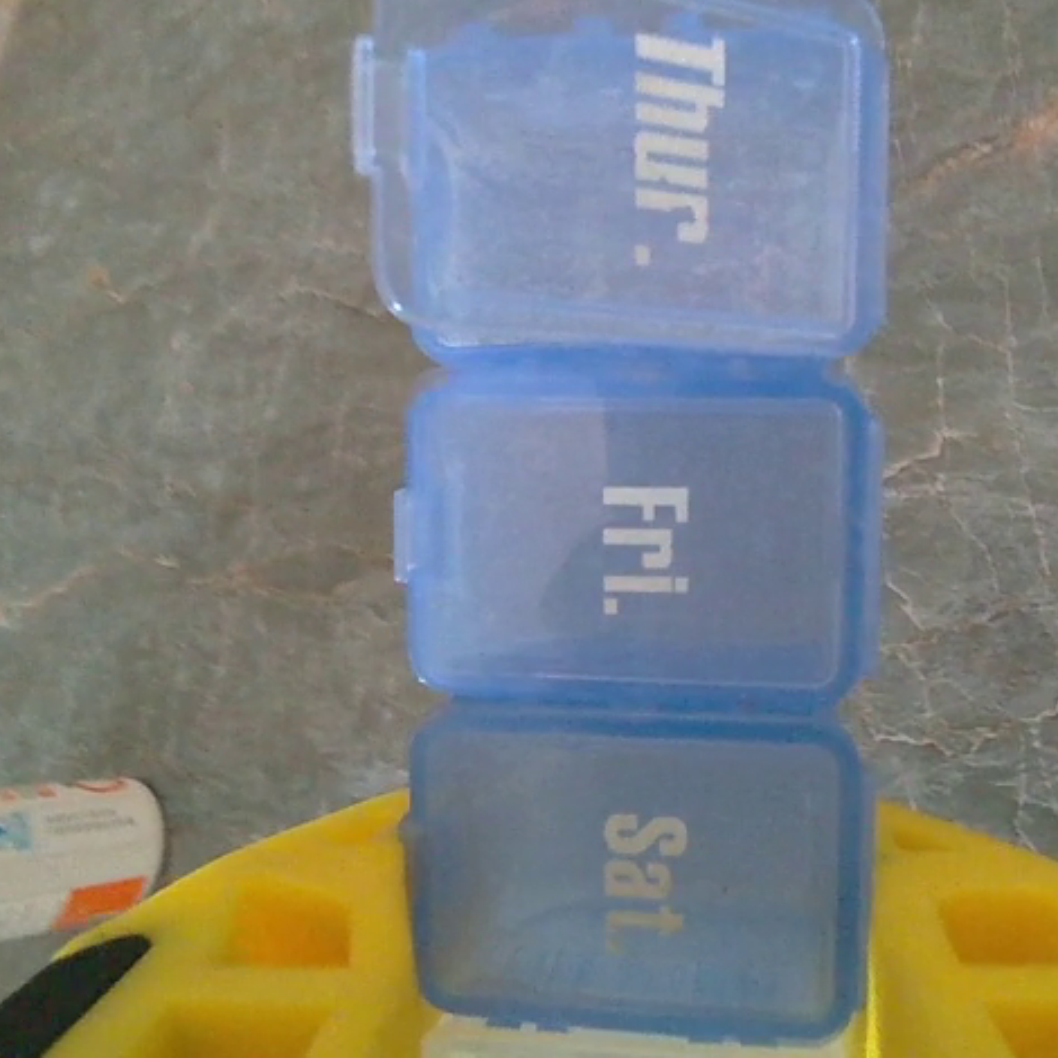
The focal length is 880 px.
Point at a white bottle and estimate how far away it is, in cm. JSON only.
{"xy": [48, 856], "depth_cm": 25.5}
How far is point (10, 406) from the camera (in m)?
0.394
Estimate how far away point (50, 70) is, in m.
0.436
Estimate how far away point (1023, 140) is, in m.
0.193
